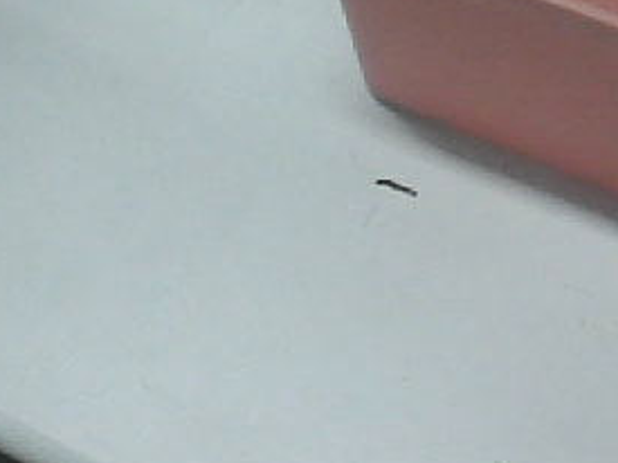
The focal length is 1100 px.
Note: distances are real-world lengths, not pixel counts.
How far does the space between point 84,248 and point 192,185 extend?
0.141ft

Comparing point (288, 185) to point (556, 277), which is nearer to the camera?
point (556, 277)

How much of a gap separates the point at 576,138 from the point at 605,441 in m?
0.097

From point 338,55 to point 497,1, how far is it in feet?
0.380

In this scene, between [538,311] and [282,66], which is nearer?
[538,311]

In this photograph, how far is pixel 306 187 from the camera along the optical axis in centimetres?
39.2

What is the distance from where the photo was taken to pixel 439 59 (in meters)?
0.352

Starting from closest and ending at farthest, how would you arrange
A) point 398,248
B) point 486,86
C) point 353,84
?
1. point 486,86
2. point 398,248
3. point 353,84

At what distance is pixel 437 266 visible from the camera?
37.3 cm

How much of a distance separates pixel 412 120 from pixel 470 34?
0.237 feet

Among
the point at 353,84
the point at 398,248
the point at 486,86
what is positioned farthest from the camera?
the point at 353,84

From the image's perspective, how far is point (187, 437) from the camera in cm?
35.6

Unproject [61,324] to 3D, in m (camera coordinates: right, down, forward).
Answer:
(-0.082, 0.031, 0.377)

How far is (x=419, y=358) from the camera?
35.9 centimetres

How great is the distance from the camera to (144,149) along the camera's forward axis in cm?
40.5

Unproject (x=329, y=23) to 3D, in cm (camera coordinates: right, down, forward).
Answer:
(0.8, -7.8, 42.2)

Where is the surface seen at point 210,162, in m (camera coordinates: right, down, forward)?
(-0.035, -0.024, 0.400)

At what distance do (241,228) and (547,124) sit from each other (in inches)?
4.35

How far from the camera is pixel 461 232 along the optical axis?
37.7 cm

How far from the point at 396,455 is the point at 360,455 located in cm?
1.1

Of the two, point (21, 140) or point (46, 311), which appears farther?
point (21, 140)

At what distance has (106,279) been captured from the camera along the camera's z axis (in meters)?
0.383

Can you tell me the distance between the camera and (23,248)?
392mm
